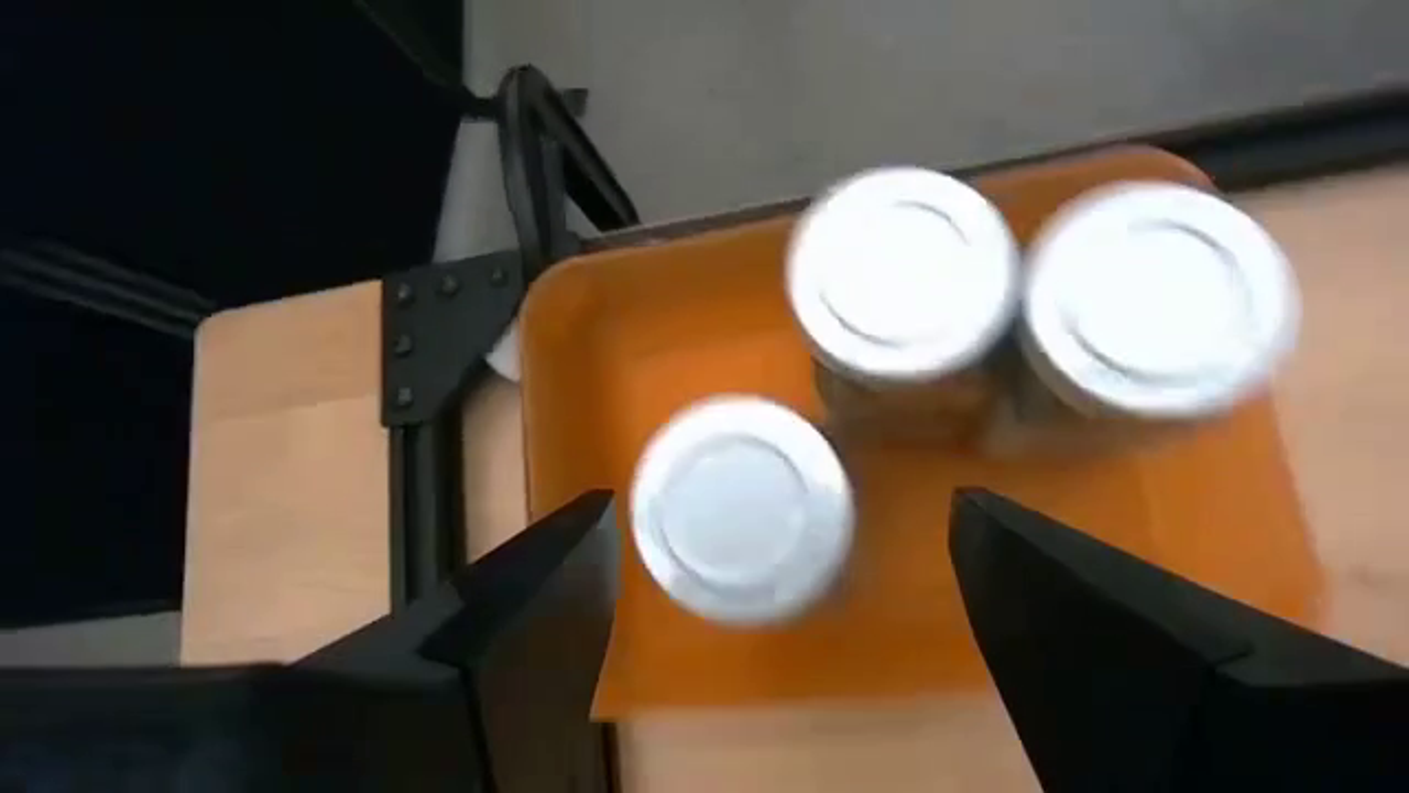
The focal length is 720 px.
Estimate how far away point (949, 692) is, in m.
0.219
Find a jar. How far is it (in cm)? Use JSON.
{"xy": [1161, 300], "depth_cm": 13.0}
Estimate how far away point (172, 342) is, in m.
0.845
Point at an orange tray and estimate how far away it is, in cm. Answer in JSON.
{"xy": [657, 329], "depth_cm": 25.3}
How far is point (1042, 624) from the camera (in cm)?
8.0
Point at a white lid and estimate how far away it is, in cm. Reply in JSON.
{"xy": [740, 487], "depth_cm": 14.4}
